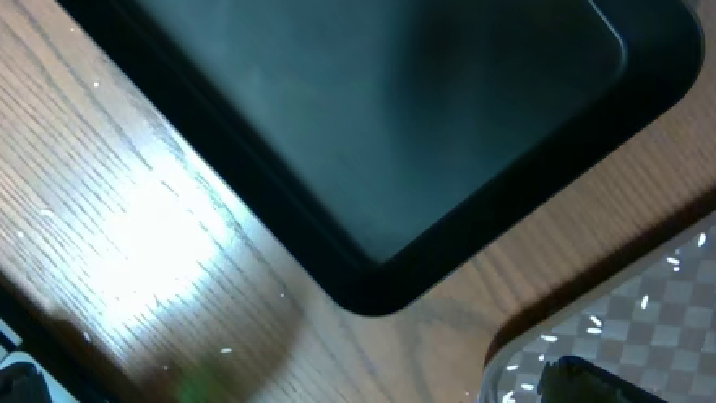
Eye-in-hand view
Q: What planar move lines the claw up with the black tray at x=403, y=62, no forward motion? Roughly is fine. Write numbers in words.
A: Right by two inches / up by one inch.
Q: How far is it, along the gripper's heading, from the fingertips to the black tray at x=403, y=62? Roughly is fine. Write numbers in words.
A: Seven inches.
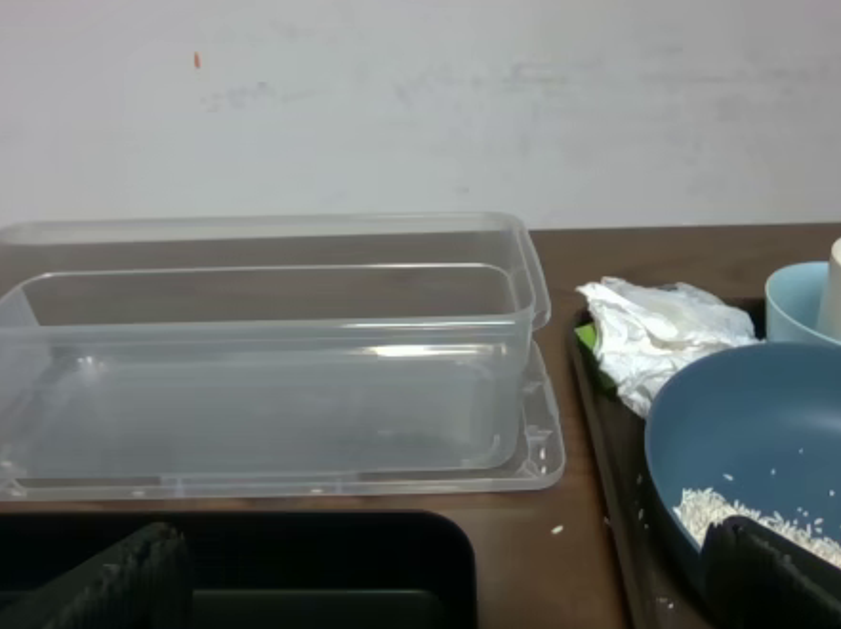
Q: What planar move lines the claw up with the black tray at x=334, y=593, no forward motion? Roughly is fine. Write numbers in words.
A: Left by two inches / down by six inches.
Q: How far is it, along the gripper's heading, from the fingertips to the dark-blue bowl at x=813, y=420? Roughly is fine. Write numbers in words.
A: Eight inches.
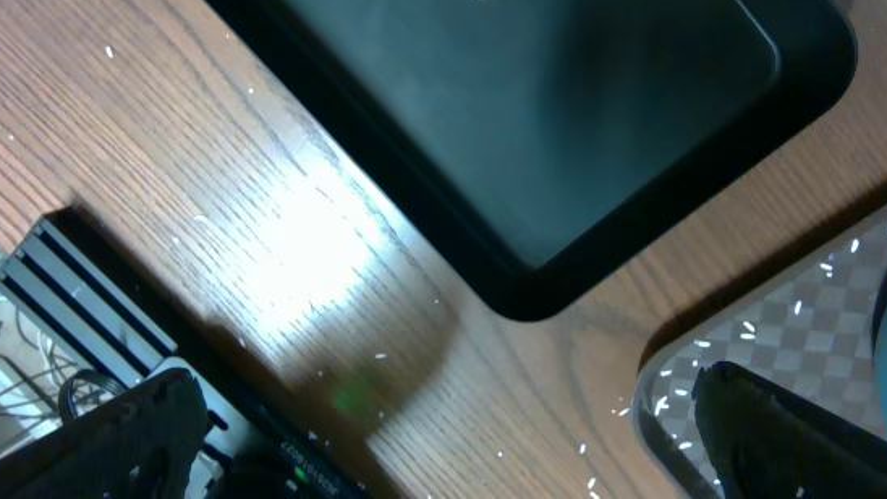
Q: What planar move lines the claw up with the black tray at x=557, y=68, no forward motion? Roughly is fine. Write numbers in words.
A: Right by two inches / up by one inch.
Q: How far is it, along the gripper's heading, from the fingertips to the black tray? Roughly is fine. Write numbers in words.
A: Seven inches.
